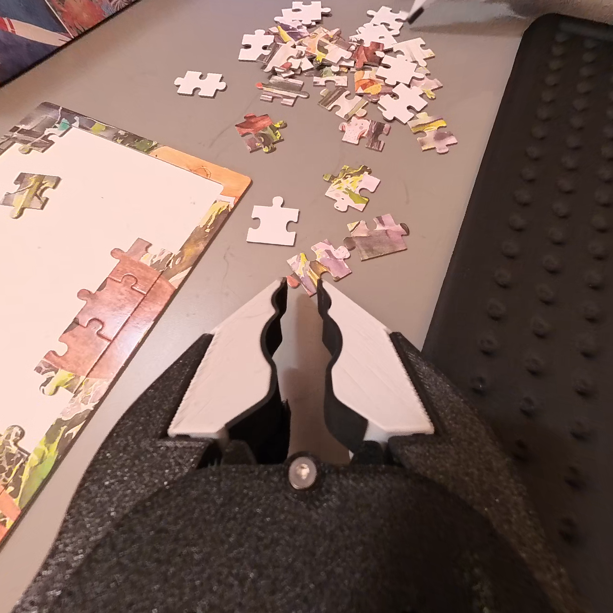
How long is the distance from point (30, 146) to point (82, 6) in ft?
0.566

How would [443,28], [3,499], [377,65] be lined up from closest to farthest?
[3,499] < [377,65] < [443,28]

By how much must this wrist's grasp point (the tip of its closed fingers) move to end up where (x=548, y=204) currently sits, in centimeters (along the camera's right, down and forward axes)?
(15.8, -5.2, 1.5)

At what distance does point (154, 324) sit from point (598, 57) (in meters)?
0.412

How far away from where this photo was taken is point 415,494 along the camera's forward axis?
0.049 metres

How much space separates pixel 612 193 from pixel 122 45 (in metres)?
0.442

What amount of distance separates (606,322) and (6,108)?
482 mm

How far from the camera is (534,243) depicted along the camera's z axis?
6.24 inches

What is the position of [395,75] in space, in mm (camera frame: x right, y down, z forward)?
(81, -212, 235)

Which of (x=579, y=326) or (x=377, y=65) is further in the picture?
(x=377, y=65)

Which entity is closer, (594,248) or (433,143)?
(594,248)

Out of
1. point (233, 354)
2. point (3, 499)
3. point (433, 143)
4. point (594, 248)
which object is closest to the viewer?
point (233, 354)

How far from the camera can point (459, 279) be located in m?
0.159

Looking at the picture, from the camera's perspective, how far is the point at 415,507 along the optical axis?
0.047m

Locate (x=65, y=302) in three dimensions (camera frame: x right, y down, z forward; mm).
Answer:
(-158, -3, 169)

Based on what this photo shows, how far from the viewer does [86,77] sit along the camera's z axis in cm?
24.4

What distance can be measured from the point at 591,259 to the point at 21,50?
19.39 inches

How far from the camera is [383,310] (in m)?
0.166

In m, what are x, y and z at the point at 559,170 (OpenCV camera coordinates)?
(0.174, -0.094, 0.177)

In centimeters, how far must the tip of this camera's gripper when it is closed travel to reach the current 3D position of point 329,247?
4.3

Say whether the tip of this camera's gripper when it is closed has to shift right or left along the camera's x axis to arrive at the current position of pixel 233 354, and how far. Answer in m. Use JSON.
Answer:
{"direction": "left", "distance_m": 0.024}

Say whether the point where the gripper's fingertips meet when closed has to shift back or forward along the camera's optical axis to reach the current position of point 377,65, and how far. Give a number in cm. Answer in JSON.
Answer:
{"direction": "forward", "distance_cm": 8.7}

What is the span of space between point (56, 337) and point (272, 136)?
0.703ft

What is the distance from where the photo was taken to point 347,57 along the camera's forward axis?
24.2 centimetres

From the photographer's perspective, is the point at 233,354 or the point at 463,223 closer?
the point at 233,354

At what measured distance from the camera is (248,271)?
0.177 m

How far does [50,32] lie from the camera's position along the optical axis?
249 mm
